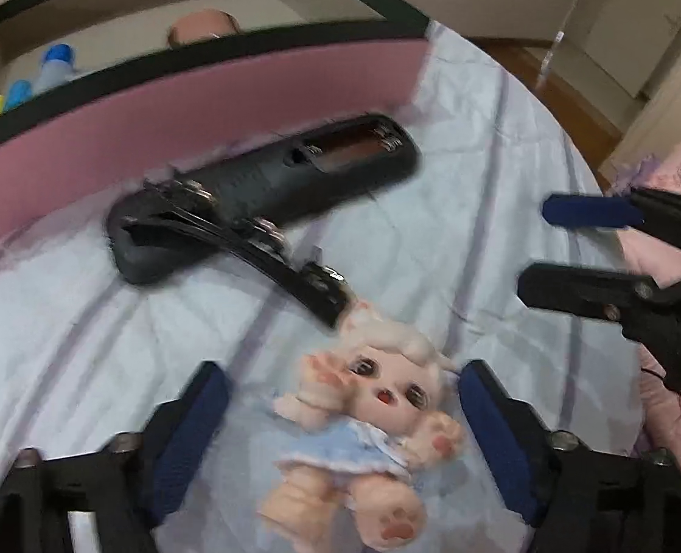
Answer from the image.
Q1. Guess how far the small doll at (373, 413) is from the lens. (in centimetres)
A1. around 9.6 cm

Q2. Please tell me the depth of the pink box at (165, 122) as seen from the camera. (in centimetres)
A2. around 14.3 cm

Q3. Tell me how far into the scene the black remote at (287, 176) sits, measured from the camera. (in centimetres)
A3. around 15.2 cm

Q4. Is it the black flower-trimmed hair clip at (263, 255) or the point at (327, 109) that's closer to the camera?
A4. the black flower-trimmed hair clip at (263, 255)

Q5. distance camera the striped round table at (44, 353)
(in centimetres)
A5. around 10.7 cm

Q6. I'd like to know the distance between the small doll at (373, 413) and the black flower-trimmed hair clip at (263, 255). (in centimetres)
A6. around 6.7 cm

